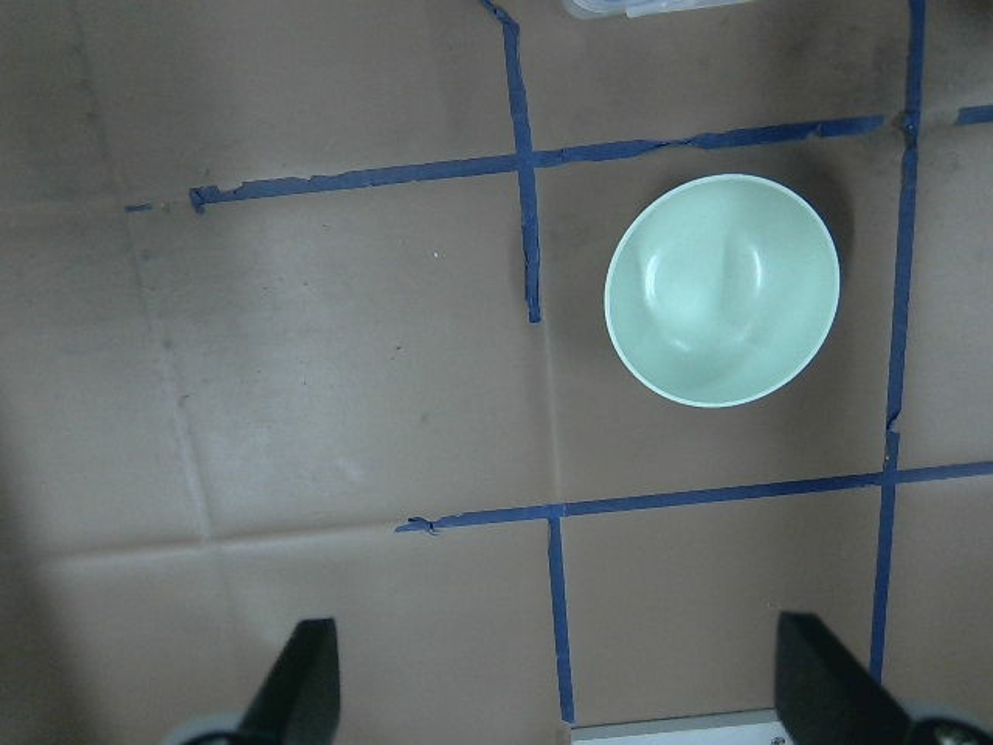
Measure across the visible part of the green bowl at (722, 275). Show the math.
Real size ≈ 13.3 cm
Edge pixels: (605, 291), (838, 291)
Size in the image = 838 - 605 = 233 px
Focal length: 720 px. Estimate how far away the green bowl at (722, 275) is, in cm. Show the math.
Distance from the camera = focal length * real size / size in the image = 720 * 13.3 / 233 = 41.1 cm
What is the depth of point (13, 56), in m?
0.418
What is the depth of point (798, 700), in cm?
13.5
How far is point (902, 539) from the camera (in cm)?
51.9
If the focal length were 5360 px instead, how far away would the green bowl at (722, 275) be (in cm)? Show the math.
Distance from the camera = focal length * real size / size in the image = 5360 * 13.3 / 233 = 306.0 cm
